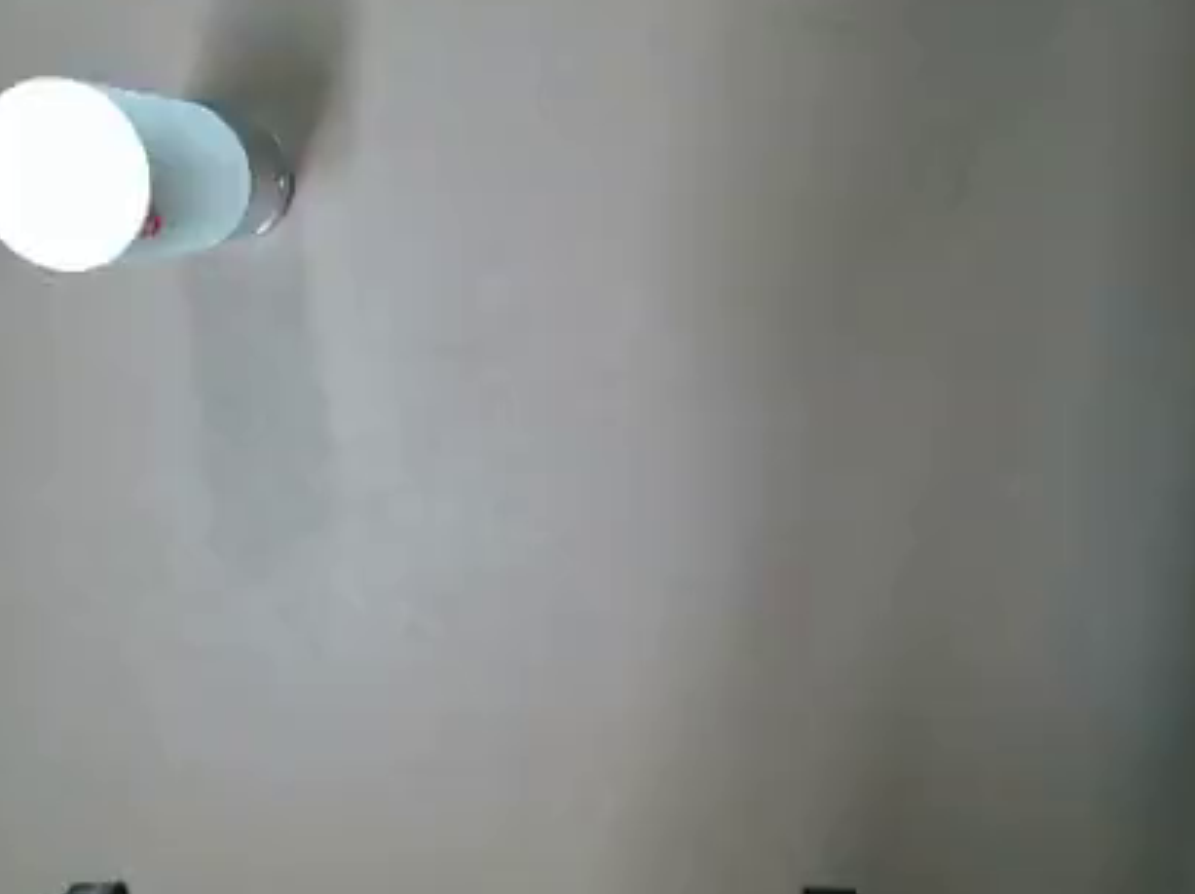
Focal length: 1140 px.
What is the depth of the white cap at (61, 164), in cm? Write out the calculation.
True size ≈ 5.9 cm
Edge pixels: (61, 80), (61, 270)
Size in pixels = 270 - 80 = 190 px
Depth = focal length × true size / size in pixels = 1140 × 5.9 / 190 = 35.4 cm
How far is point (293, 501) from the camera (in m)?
0.575
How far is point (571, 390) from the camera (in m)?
0.552
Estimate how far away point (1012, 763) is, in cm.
60.1
